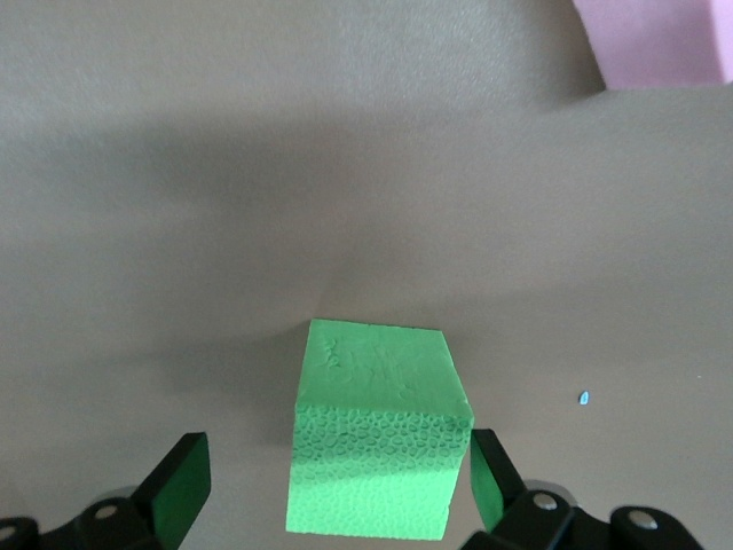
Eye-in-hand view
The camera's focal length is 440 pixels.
gripper-closest of the green block at pixel (385,415) and the pink cube: the green block
